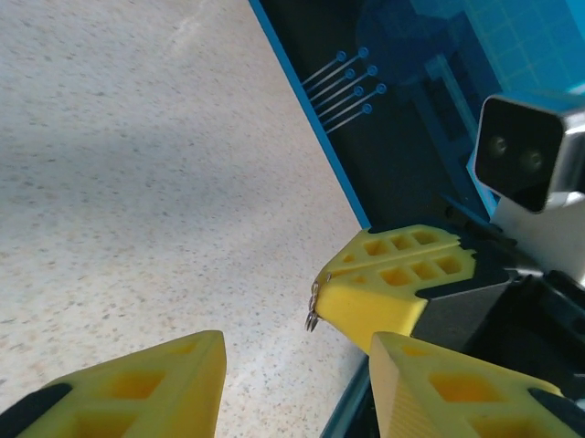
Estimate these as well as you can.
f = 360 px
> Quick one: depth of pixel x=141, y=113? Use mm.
It's roughly 364 mm from the lens.
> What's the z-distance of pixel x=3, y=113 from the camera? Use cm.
Estimated at 26.2 cm.
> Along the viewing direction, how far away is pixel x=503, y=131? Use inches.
Its depth is about 5.8 in.
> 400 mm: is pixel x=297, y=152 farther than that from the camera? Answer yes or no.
Yes.
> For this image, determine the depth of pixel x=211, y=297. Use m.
It's about 0.348 m away.
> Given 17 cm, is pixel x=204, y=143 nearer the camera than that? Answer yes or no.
No.
